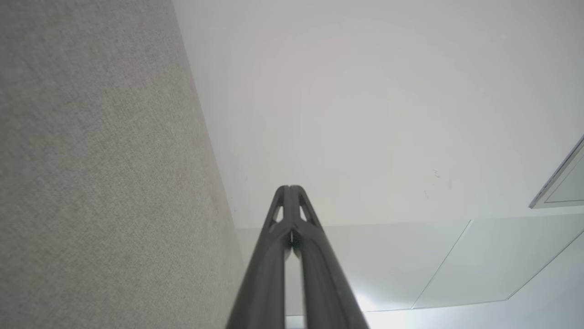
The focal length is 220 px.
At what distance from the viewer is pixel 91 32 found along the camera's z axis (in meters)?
0.164

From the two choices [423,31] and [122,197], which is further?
[423,31]

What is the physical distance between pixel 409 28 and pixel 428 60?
0.213 ft

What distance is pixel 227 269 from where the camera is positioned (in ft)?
1.398

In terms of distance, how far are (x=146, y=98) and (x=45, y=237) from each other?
14.5 cm

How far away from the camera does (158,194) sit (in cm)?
22.8

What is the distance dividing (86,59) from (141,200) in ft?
0.401

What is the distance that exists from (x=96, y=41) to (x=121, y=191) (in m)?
0.120

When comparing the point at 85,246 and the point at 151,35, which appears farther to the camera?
the point at 151,35

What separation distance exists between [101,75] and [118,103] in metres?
0.025

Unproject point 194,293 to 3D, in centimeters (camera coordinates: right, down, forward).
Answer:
(-12.6, 17.7, 28.7)

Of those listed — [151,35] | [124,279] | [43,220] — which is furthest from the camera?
[151,35]

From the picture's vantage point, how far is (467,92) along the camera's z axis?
416 mm

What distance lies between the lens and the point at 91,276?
0.151 metres

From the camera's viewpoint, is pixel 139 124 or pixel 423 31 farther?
pixel 423 31

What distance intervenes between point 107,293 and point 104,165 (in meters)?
0.098

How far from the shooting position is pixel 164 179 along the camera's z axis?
0.788 ft

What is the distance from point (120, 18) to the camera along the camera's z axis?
0.641 ft

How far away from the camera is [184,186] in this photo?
0.916 ft

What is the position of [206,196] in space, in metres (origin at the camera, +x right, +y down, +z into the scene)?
(-0.131, 0.061, 0.346)

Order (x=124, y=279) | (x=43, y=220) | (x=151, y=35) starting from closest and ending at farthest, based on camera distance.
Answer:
(x=43, y=220), (x=124, y=279), (x=151, y=35)

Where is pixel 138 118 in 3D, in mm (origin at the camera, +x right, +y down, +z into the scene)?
(-145, -37, 210)

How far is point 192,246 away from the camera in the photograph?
0.955 feet
